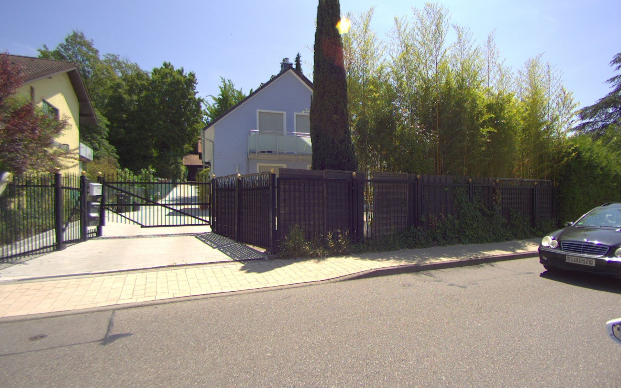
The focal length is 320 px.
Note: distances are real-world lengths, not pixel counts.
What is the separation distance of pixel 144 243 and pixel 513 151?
11.4m

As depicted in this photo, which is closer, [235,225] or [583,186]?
[235,225]

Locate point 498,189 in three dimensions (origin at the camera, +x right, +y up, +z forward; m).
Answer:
(6.33, 0.21, 10.89)

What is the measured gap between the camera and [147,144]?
4668 centimetres

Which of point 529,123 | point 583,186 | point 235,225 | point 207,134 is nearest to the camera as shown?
point 235,225

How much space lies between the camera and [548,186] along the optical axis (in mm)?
12410

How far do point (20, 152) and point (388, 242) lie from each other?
820cm

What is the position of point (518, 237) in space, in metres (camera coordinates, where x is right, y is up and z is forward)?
(6.65, -1.29, 10.30)

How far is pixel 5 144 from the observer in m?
6.13

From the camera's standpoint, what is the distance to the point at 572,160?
1192 centimetres

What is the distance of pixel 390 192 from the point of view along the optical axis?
877 centimetres

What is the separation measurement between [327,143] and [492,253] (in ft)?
16.1

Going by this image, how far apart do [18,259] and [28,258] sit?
208 millimetres

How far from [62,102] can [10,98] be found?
18277mm

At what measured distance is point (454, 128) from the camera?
10051 mm

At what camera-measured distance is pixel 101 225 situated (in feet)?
34.3

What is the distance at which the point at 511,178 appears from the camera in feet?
38.1

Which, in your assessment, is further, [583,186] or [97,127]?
[97,127]

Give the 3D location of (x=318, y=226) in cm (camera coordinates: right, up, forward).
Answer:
(13, -70, 781)

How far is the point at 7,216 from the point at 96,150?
3195 cm

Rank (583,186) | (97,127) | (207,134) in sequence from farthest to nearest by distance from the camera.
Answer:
1. (97,127)
2. (207,134)
3. (583,186)

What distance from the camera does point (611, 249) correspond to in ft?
18.9

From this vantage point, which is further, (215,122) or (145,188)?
(145,188)
